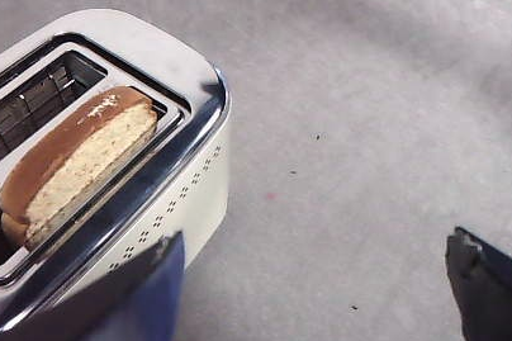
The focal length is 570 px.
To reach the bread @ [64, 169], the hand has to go left.
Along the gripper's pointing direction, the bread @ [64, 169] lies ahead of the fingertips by 16.9 centimeters.
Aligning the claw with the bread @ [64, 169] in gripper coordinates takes 13.6 centimeters to the left and 5.6 centimeters down.
